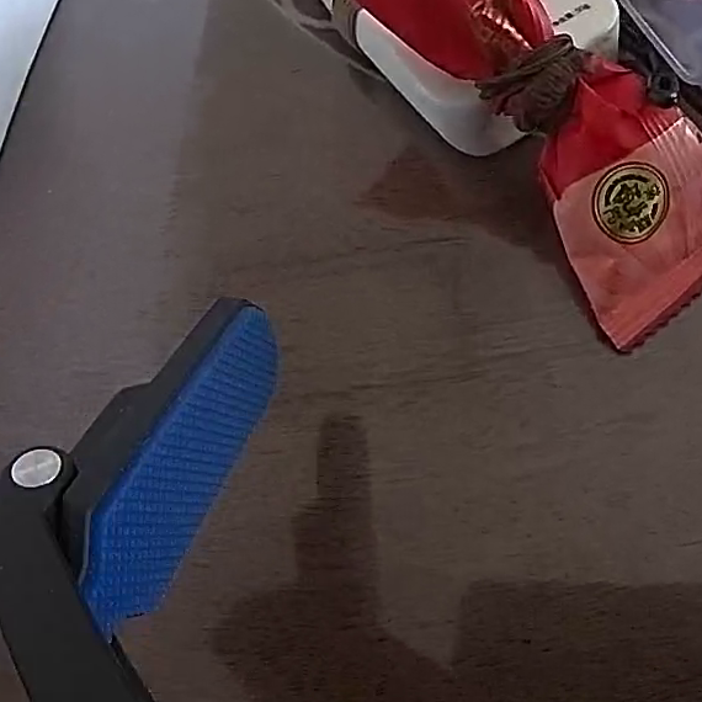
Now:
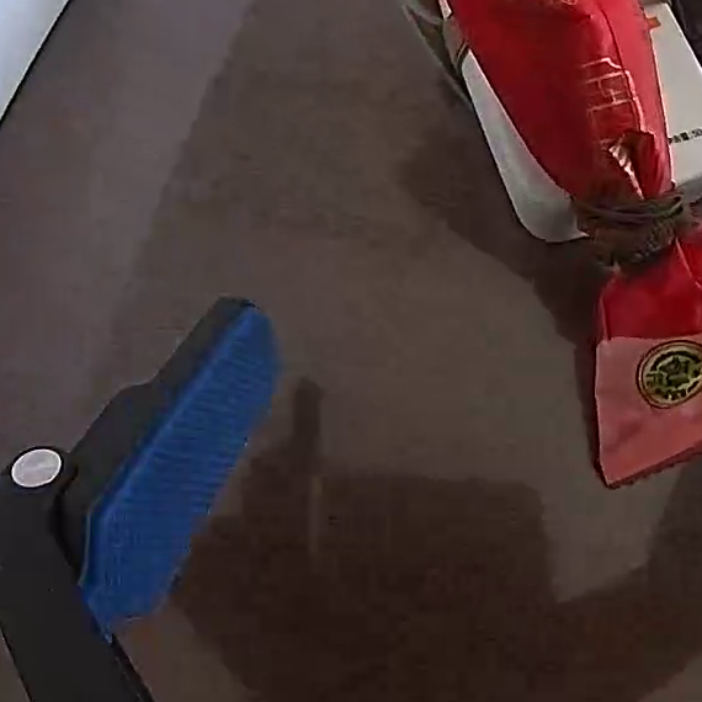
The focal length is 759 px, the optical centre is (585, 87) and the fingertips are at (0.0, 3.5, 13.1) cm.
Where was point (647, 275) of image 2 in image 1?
[567, 122]
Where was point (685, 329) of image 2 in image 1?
[618, 152]
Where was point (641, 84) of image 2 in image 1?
out of view
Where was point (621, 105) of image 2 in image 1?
out of view
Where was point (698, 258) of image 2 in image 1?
[606, 87]
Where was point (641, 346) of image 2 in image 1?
[586, 187]
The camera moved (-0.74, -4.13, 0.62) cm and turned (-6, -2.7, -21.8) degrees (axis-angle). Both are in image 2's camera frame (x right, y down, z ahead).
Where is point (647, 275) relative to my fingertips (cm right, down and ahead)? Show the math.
Match in image 1: (567, 122)
Lens distortion: small
Corrected for the turn = (567, 122) rotated by (6, 2.7, 21.8) degrees = (605, 42)
Parallax in y = 42 - 275 = -233 px
Pixels from centre = 42 - 87 = -45 px
Depth = (focal length * move down - pixels from centre * move ahead) / parallax = (759 * (-4.13) - (-45) * 0.62) / (-233) = (-3134.67 - (-27.9)) / (-233) = -3106.77 / (-233) = 13.3 cm
Right of the camera = (x - centre x) * depth / focal length = (647 - 585) * 13.3 / 759 = 1.1 cm
Down from the camera = (y - centre y) * depth / focal length = (275 - 87) * 13.3 / 759 = 3.3 cm
Offset = (right, down, depth) - fingertips = (1.1, 3.3, 13.3) - (0.0, 3.5, 13.1) = (1.1, -0.2, 0.2) cm
Between the fingers? yes
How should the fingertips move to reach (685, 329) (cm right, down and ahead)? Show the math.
Match in image 1: (618, 152)
Lens distortion: small
Corrected for the turn = (618, 152) rotated by (6, 2.7, 21.8) degrees = (641, 89)
Parallax in y = 89 - 329 = -240 px
Pixels from centre = 89 - 87 = 2 px
Depth = (focal length * move down - pixels from centre * move ahead) / parallax = (759 * (-4.13) - 2 * 0.62) / (-240) = (-3134.67 - 1.24) / (-240) = -3135.91 / (-240) = 13.1 cm
Right of the camera ~ 1.8 cm
Down from the camera ~ 4.3 cm
Offset = (right, down, depth) - fingertips = (1.8, 4.3, 13.1) - (0.0, 3.5, 13.1) = (1.8, 0.8, 0.0) cm
Between the fingers? yes
